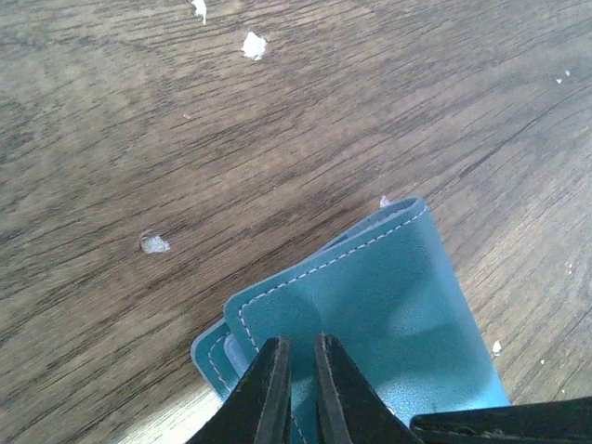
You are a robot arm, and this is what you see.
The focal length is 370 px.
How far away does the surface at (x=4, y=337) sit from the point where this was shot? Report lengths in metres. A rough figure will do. 0.08
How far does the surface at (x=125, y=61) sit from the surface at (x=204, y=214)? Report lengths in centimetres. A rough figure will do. 4
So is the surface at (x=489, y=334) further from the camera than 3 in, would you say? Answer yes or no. Yes.
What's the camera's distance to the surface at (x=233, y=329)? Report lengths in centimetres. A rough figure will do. 9
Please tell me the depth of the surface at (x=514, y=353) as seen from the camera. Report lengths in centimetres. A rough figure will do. 16
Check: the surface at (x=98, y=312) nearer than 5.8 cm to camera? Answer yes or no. No.
